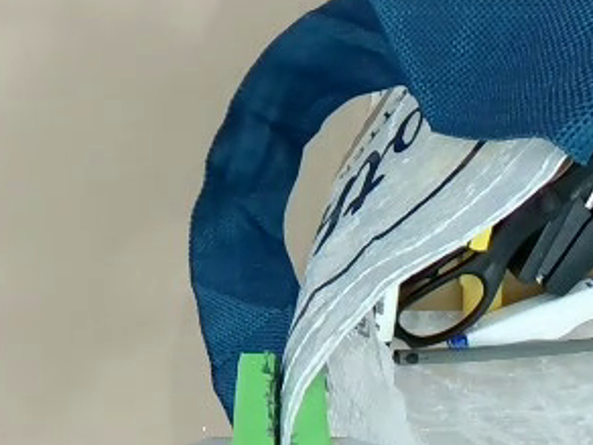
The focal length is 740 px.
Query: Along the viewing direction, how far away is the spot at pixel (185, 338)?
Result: Approx. 15.9 inches
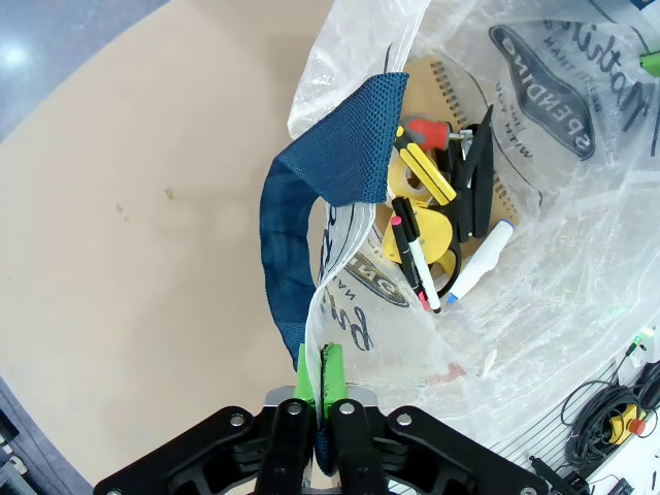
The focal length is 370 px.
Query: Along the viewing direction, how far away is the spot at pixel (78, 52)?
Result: Approx. 11.8 inches
